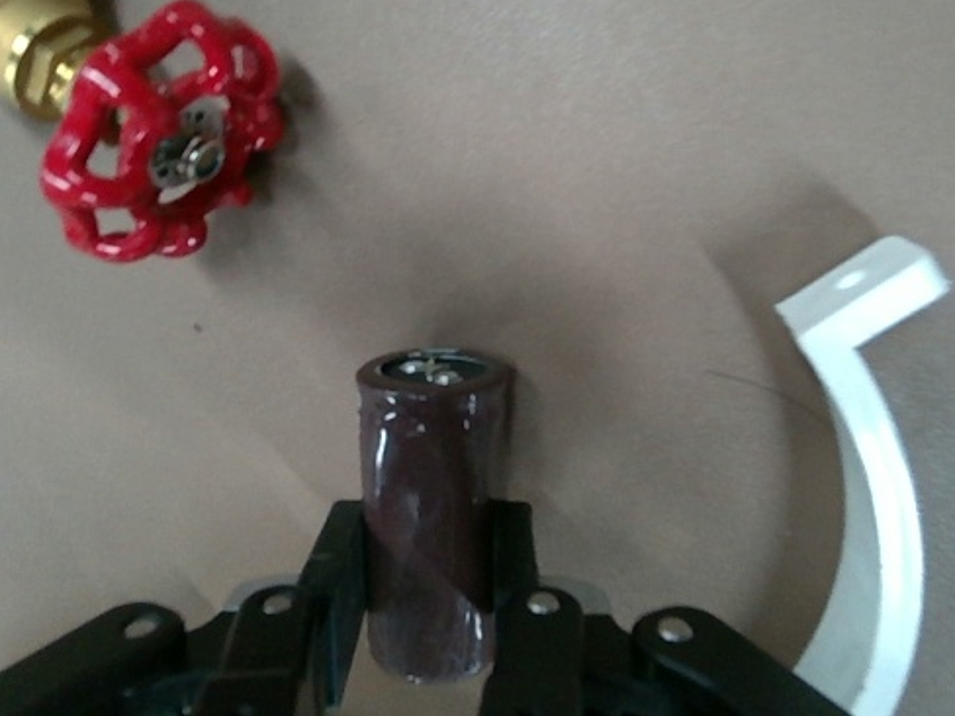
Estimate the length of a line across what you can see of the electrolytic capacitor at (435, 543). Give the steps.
True size ≈ 6.5 cm
Edge pixels: (435, 349), (435, 681)
Apparent size = 681 − 349 = 332 px
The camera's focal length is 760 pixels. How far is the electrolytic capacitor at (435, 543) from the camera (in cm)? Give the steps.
Distance from the camera = focal length × true size / apparent size = 760 × 6.5 / 332 = 14.9 cm
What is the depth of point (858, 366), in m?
0.129
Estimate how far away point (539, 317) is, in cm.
16.1
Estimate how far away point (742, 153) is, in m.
0.148
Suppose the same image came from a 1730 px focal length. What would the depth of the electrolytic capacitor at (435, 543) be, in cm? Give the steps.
Distance from the camera = focal length × true size / apparent size = 1730 × 6.5 / 332 = 33.9 cm
